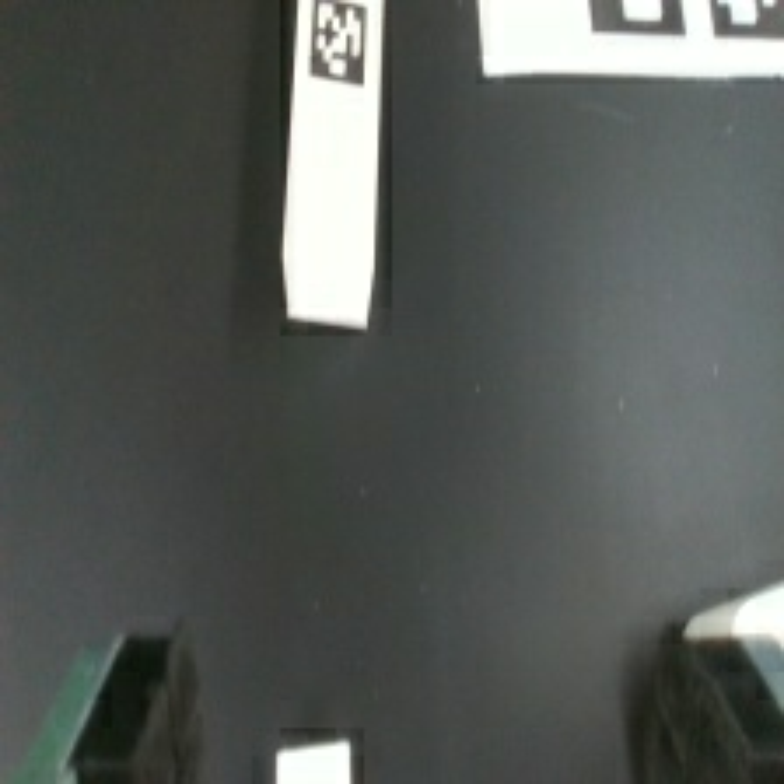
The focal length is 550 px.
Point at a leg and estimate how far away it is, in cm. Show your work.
Location: (334, 159)
Opposite edges: (290, 161), (377, 165)
Apparent size = √((377 − 290)² + (165 − 161)²) = 87 px
True size ≈ 3.1 cm
Depth = focal length × true size ÷ apparent size = 550 × 3.1 ÷ 87 = 19.6 cm
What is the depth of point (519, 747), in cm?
19.2
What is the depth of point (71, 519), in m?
0.19
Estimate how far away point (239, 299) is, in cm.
21.1
